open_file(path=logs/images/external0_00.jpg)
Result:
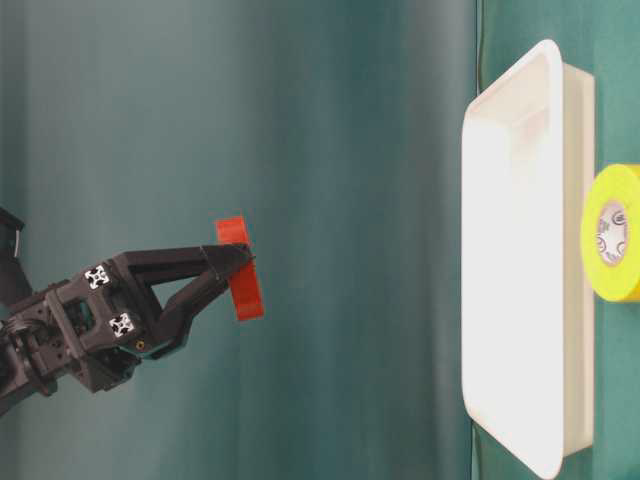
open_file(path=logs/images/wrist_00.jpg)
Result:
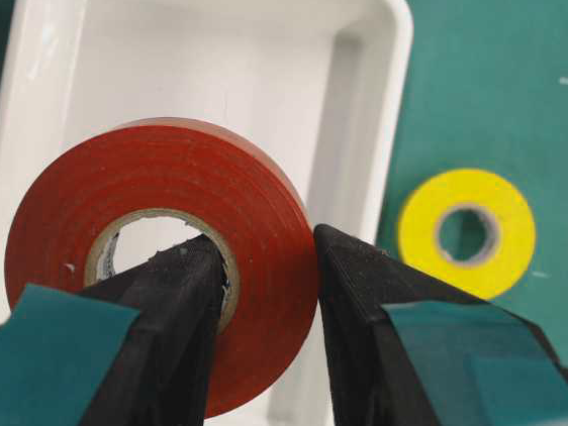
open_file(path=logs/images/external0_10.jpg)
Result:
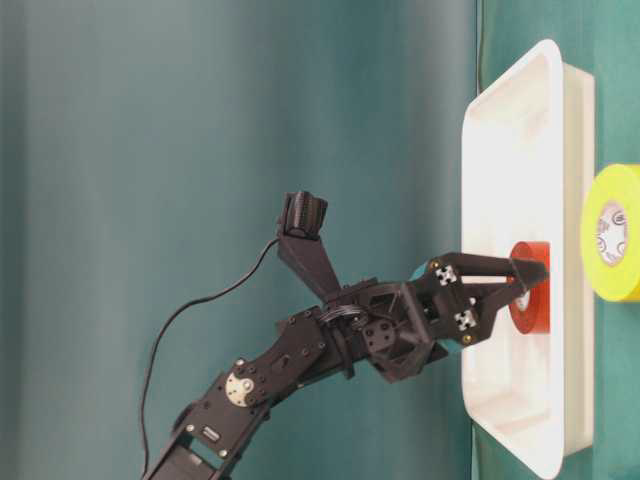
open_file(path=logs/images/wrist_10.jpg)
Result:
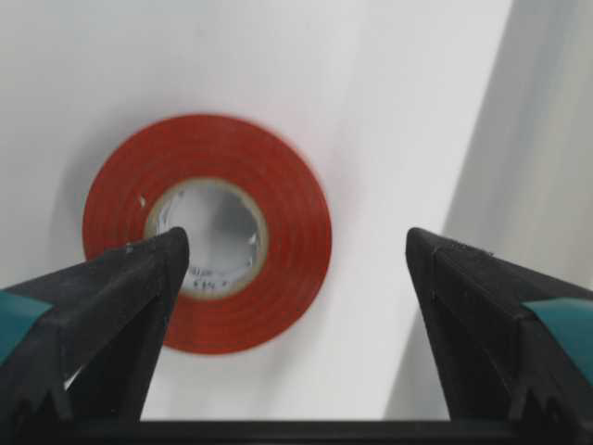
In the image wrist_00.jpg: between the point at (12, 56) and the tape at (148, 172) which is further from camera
Depth comparison of the point at (12, 56) and the tape at (148, 172): the farther is the point at (12, 56).
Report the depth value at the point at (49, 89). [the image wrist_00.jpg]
The picture puts the point at (49, 89) at a depth of 387 mm.
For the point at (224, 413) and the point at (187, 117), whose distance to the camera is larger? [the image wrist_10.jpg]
Looking at the point at (224, 413) and the point at (187, 117), the one further back is the point at (224, 413).
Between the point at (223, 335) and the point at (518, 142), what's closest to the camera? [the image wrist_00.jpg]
Of the point at (223, 335) and the point at (518, 142), the camera is closer to the point at (223, 335).
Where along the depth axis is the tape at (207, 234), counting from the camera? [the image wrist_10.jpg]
From where the picture was taken, the tape at (207, 234) is about 190 mm away.
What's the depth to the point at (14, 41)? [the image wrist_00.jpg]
The point at (14, 41) lies at roughly 358 mm from the camera.
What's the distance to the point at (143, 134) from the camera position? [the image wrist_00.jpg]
The picture puts the point at (143, 134) at a depth of 138 mm.
